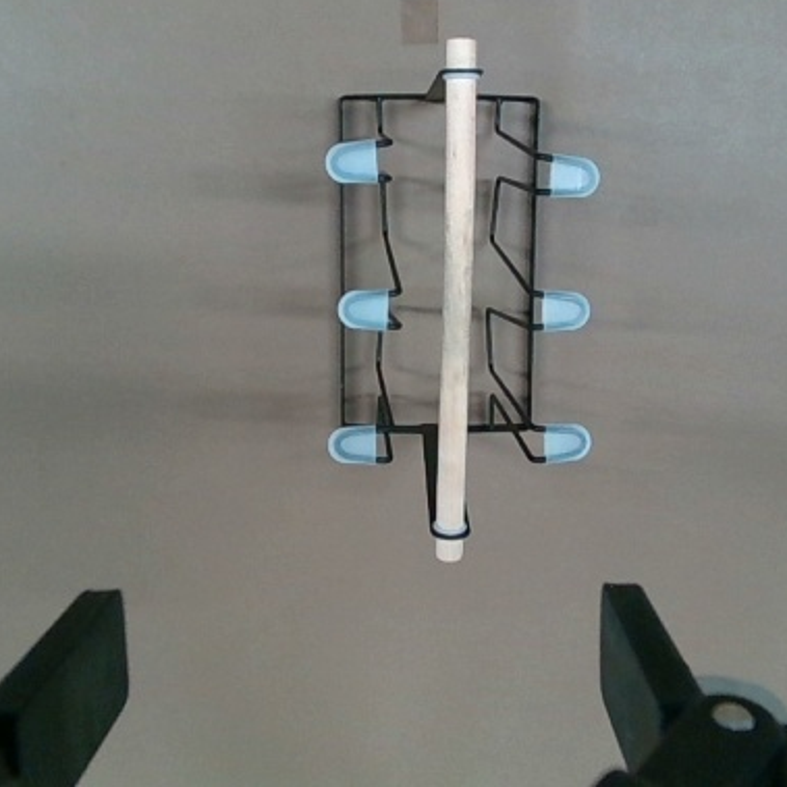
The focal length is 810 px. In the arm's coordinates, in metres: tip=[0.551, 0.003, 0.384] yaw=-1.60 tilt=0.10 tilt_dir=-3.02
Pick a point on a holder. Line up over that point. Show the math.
Holder: pixel (455, 310)
Going straight down, the gripper lands at: (393, 284)
Error right in the image ≈ 0.032 m
Error up in the image ≈ 0.017 m, ignoring height (the point only appears below the landing spot because of the viewpoint)
Image right, in the arm's axes = (cos(yaw), sin(yaw)) = (cos(-1.60), sin(-1.60)) = (-0.029, -1.000)
Image up, in the arm's axes = (-sin(yaw), cos(yaw)) = (1.000, -0.029)
Move = error right × image right + error up × image up = 0.032 × (-0.029, -1.000) + 0.017 × (1.000, -0.029) = (0.016, -0.032) m
Target = tip + move = (0.551, 0.003) + (0.016, -0.032) = (0.567, -0.029) m
Length of the move = √(0.016² + (-0.032)²) = 0.036 m
Lined up already (within 0.02 m)? 0.036 ≥ 0.02, so no
